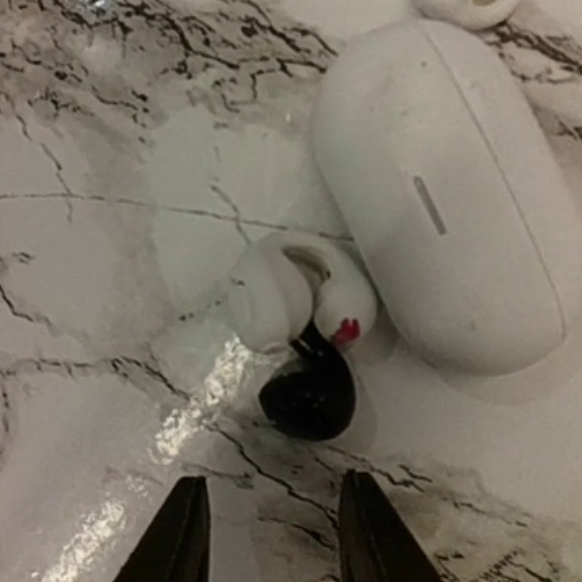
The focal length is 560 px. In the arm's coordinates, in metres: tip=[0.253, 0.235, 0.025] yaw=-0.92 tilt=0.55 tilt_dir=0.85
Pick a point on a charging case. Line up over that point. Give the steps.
Charging case: at (434, 155)
Going straight down, the gripper lands at: (284, 470)
Gap right in the image ~ 0.027 m
Gap up in the image ~ 0.060 m
Image right, in the arm's axes = (cos(yaw), sin(yaw)) = (cos(-0.92), sin(-0.92)) = (0.606, -0.796)
Image up, in the arm's axes = (-sin(yaw), cos(yaw)) = (0.796, 0.606)
Move = gap right * image right + gap up * image up = 0.027 * (0.606, -0.796) + 0.060 * (0.796, 0.606) = (0.064, 0.015) m
Target = tip + move = (0.253, 0.235) + (0.064, 0.015) = (0.317, 0.250) m
Length of the move = sqrt(0.064**2 + 0.015**2) = 0.066 m
Lined up before the move (within 0.02 m)? 0.066 >= 0.02, so no
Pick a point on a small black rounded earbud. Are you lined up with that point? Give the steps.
Small black rounded earbud: at (307, 400)
Going straight down, the gripper lands at: (284, 470)
Gap right in the image ~ 0.006 m
Gap up in the image ~ 0.017 m
Image right, in the arm's axes = (cos(yaw), sin(yaw)) = (cos(-0.92), sin(-0.92)) = (0.606, -0.796)
Image up, in the arm's axes = (-sin(yaw), cos(yaw)) = (0.796, 0.606)
Move = gap right * image right + gap up * image up = 0.006 * (0.606, -0.796) + 0.017 * (0.796, 0.606) = (0.017, 0.006) m
Target = tip + move = (0.253, 0.235) + (0.017, 0.006) = (0.270, 0.241) m
Length of the move = sqrt(0.017**2 + 0.006**2) = 0.018 m
Lined up (within 0.02 m)? 0.018 < 0.02, so yes
